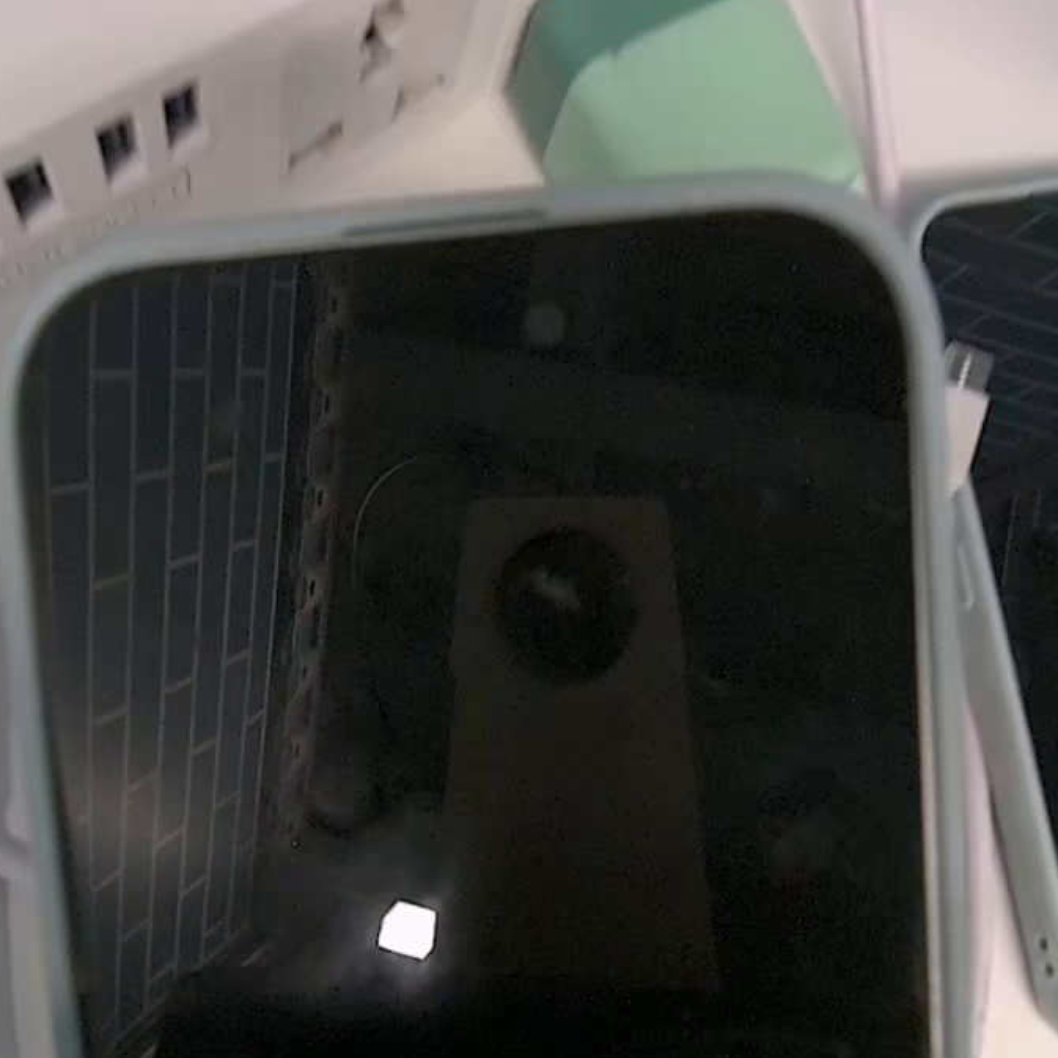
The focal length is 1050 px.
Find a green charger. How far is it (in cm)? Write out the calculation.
Location: (665, 66)
Edges: (543, 167), (803, 38)
Span in the image = √((803 − 543)² + (167 − 38)²) = 290 px
Real span ≈ 4.5 cm
Distance = focal length × real span / span in the image = 1050 × 4.5 / 290 = 16.3 cm
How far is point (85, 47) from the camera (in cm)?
12.3
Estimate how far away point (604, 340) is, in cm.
7.5
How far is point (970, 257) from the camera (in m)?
0.192
